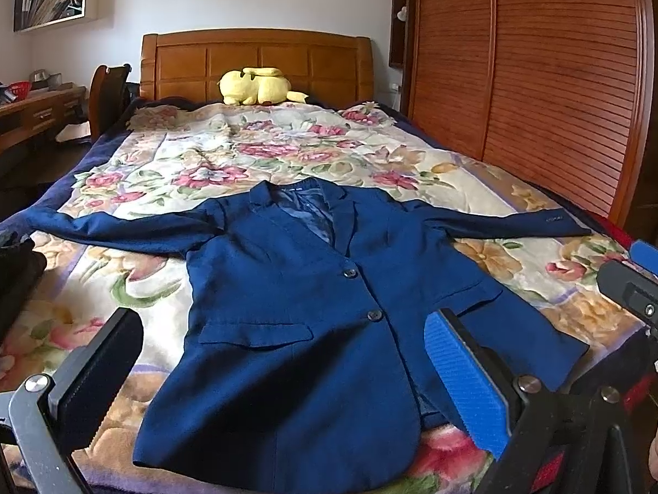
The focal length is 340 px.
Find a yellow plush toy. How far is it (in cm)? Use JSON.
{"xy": [250, 86], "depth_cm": 166.1}
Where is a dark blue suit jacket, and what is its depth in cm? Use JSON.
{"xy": [305, 385], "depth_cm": 29.6}
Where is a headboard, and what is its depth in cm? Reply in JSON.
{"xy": [325, 65], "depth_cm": 189.8}
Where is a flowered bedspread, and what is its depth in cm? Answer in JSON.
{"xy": [177, 157], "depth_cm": 106.5}
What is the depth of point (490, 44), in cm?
100.1
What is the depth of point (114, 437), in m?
0.22
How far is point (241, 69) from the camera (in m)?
1.83
